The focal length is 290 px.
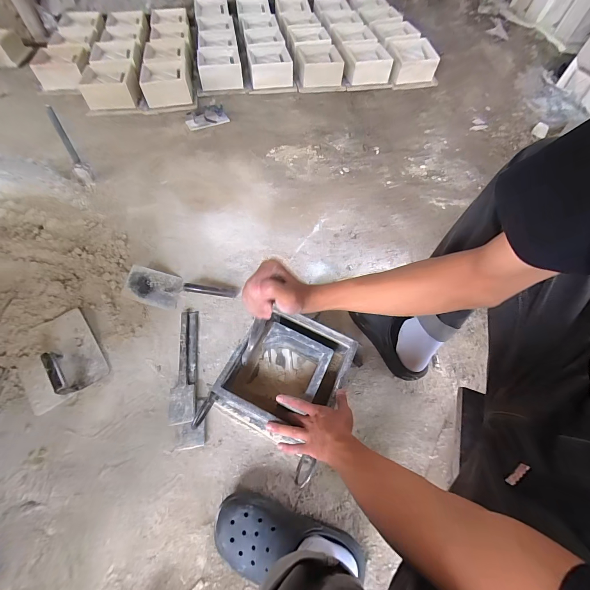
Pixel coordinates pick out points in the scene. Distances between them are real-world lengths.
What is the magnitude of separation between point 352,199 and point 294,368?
0.688 metres

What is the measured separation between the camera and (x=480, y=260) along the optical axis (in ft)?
1.164

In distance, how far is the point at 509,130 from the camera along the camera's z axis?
1.476 metres

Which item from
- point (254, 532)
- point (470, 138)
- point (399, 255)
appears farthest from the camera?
point (470, 138)

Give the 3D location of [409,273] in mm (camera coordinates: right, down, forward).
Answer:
(163, -31, 403)

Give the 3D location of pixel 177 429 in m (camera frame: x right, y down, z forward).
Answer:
(-0.259, 0.296, 0.627)

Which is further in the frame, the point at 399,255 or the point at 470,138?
the point at 470,138

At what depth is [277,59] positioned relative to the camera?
1.406 m

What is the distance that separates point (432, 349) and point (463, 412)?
0.154 meters

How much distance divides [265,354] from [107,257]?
1.829 feet

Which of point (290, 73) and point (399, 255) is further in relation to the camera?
point (290, 73)

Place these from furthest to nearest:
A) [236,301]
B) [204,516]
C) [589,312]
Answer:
[236,301] > [204,516] > [589,312]

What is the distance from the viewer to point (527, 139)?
4.609 feet

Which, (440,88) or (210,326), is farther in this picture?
(440,88)

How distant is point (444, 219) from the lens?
1026mm

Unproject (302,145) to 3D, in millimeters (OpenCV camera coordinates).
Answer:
(33, -642, 1223)

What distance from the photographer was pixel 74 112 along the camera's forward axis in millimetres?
1290

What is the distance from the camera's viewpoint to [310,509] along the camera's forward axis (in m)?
0.578

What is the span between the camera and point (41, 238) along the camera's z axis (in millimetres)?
792

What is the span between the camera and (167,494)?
573 mm

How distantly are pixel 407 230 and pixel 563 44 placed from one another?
2.087m

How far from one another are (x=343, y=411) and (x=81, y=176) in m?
1.150

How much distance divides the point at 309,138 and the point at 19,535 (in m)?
1.476
